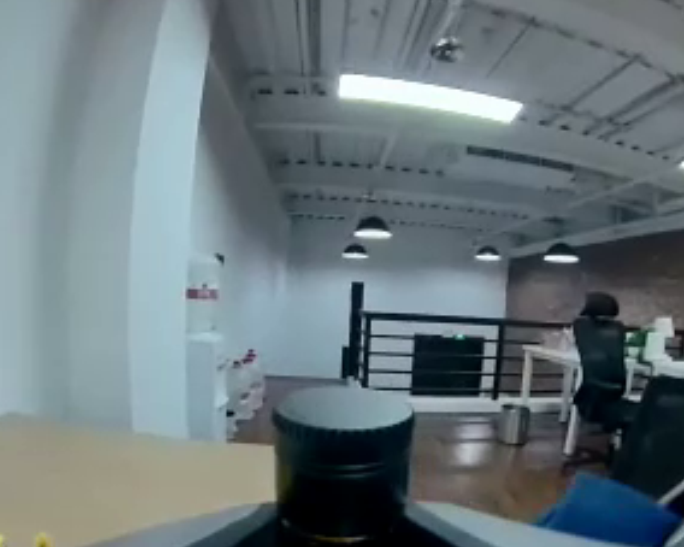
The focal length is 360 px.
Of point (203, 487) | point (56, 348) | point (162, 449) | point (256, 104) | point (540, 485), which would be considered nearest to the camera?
point (203, 487)

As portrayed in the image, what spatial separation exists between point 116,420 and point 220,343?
0.896 m

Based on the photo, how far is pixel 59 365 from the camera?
98.1 cm

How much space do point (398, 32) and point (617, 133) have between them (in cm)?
255.2

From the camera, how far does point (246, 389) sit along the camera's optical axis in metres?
2.836

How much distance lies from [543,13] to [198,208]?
7.603ft

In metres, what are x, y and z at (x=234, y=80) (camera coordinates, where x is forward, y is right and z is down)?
(2.615, -0.808, -1.509)

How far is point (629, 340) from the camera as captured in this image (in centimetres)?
268.1

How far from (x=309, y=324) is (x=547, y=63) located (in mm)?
3552

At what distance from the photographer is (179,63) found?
1339 millimetres

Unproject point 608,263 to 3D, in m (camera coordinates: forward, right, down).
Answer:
(4.783, 3.938, -0.220)

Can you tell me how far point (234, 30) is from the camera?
2299 mm

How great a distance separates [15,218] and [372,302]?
3.880 meters

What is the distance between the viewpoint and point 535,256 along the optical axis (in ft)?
16.174

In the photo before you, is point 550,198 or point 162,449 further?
point 550,198

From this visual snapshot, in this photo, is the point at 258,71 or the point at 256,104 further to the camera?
the point at 256,104

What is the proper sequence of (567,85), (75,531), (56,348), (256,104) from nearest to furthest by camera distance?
(75,531) < (56,348) < (567,85) < (256,104)

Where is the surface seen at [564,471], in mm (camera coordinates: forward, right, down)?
(2029, 1523, 1290)

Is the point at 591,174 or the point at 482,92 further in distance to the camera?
the point at 591,174

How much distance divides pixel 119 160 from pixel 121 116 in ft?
0.525

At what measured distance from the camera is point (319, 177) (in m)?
4.384

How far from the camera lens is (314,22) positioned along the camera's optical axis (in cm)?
225.8

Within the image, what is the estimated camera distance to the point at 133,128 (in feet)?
3.591
